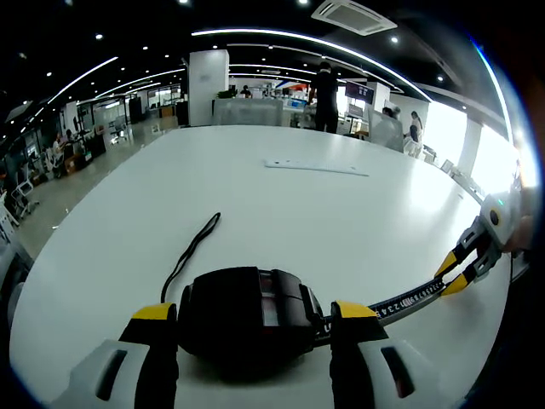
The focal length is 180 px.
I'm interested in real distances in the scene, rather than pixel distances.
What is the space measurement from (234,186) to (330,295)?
239 mm

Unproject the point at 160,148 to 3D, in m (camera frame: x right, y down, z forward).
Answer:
(-0.343, -0.224, 0.508)

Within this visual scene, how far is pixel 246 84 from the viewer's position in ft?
16.332

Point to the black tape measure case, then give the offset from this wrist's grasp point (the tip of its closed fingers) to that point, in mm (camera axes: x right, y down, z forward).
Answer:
[245, 319], offset (-10, -18, -54)

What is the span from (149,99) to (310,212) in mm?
6701

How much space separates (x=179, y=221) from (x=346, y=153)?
595 mm

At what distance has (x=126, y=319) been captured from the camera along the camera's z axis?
11.4 centimetres

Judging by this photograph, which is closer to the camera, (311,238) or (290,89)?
(311,238)

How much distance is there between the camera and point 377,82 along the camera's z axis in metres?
3.577

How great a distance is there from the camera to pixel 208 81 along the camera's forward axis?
13.276ft

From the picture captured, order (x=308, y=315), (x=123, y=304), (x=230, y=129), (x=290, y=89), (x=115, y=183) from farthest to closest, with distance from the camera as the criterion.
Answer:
1. (x=290, y=89)
2. (x=230, y=129)
3. (x=115, y=183)
4. (x=123, y=304)
5. (x=308, y=315)

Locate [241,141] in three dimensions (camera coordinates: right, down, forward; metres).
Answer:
(-0.072, -0.246, 0.567)

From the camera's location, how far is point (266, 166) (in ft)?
1.327

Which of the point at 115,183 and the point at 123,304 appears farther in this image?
the point at 115,183

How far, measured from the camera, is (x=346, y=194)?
0.330 meters

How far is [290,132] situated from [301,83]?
614.7 centimetres

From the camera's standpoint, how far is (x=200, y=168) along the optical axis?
1.241ft

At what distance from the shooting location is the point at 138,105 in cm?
399.7
